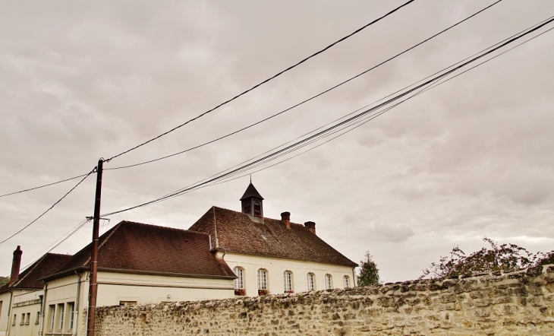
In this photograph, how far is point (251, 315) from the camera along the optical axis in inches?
357

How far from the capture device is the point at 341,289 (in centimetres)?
793

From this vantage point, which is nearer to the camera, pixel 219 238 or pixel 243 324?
pixel 243 324

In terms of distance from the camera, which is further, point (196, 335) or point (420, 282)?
point (196, 335)

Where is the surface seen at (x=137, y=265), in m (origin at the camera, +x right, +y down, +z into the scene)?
(-6.31, 4.42, 17.94)

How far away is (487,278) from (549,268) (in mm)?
812

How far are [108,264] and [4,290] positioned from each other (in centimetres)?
1844

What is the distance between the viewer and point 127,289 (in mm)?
17297

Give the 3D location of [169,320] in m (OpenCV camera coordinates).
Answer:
(-3.01, 4.27, 11.12)

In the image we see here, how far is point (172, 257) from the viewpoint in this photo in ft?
65.5

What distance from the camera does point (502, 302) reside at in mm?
5602

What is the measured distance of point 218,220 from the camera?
2597cm

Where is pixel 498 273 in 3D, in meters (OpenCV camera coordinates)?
(3.23, 1.53, 5.76)

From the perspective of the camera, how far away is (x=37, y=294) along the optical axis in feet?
77.8

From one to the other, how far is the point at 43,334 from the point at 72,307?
2.98 meters

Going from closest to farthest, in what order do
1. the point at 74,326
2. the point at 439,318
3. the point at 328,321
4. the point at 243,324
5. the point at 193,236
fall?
the point at 439,318, the point at 328,321, the point at 243,324, the point at 74,326, the point at 193,236

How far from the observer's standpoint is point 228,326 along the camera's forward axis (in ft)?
31.3

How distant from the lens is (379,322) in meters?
6.93

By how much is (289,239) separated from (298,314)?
71.8ft

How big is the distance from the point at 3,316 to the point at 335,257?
1022 inches

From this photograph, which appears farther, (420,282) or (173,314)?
(173,314)

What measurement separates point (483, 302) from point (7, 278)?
258ft

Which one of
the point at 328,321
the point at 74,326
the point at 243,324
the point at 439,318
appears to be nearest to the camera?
the point at 439,318
